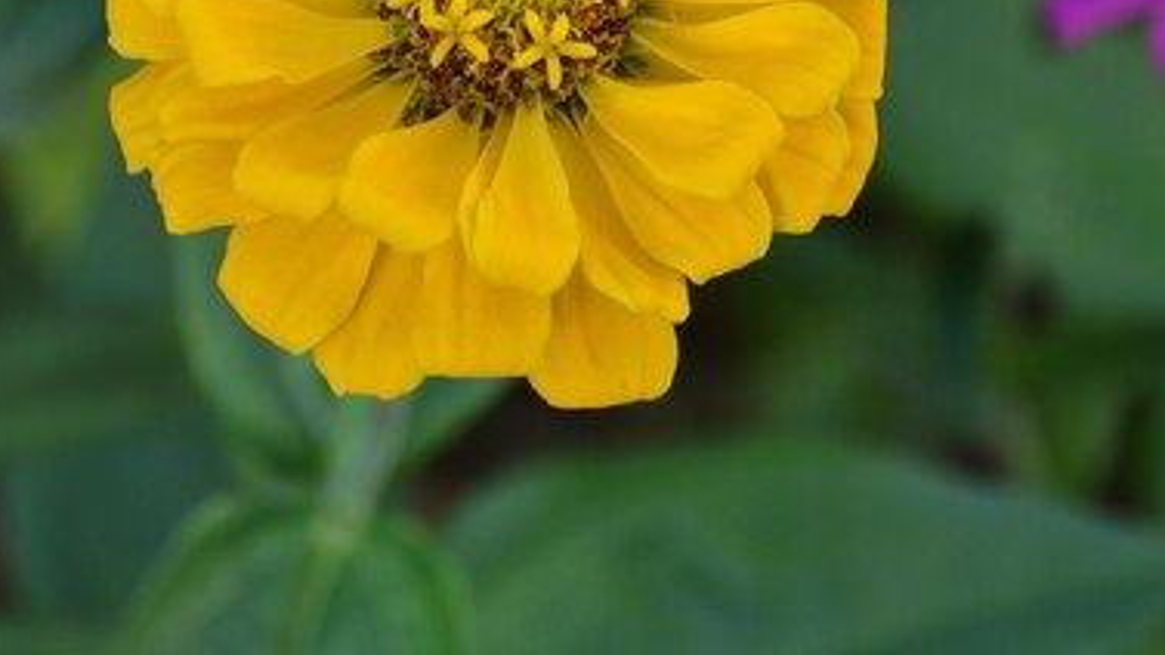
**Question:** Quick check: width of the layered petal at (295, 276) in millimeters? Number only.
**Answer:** 13

